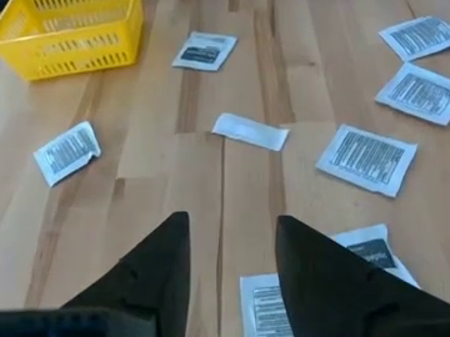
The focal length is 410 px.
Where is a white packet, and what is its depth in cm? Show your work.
Position in the image: (366, 159)
Edges: (329, 146), (405, 171)
Size in pixels = √((405 - 329)² + (171 - 146)²) = 80 px
Actual size ≈ 5.4 cm
Depth = focal length · actual size / size in pixels = 410 · 5.4 / 80 = 27.7 cm
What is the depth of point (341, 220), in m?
0.261
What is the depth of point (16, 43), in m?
0.391
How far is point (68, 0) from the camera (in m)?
0.467
